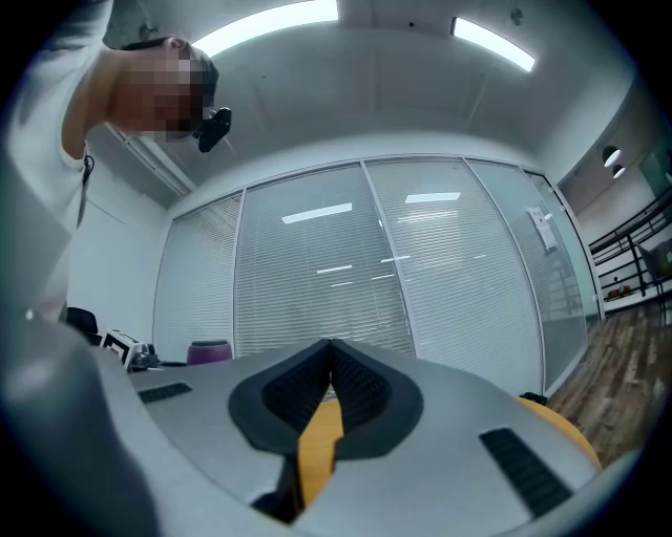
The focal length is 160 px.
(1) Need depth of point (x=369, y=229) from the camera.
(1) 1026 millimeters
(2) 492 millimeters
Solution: (1)
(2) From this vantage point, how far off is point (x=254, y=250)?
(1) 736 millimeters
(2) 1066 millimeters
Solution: (2)
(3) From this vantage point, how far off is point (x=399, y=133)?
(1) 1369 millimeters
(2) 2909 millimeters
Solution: (1)
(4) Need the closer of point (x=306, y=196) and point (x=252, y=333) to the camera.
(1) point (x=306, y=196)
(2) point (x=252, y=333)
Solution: (2)
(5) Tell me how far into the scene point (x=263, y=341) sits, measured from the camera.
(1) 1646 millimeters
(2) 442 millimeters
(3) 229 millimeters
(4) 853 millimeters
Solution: (4)
